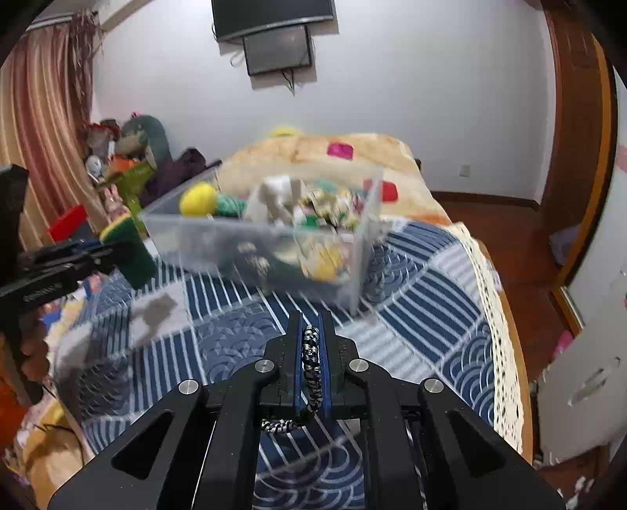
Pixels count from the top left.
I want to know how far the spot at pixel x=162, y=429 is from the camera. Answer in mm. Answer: 50 mm
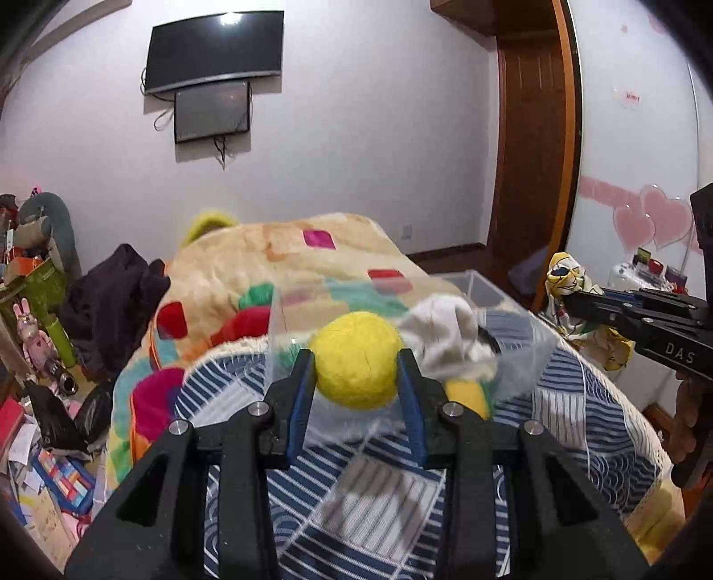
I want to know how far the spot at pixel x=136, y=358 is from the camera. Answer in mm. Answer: 432 mm
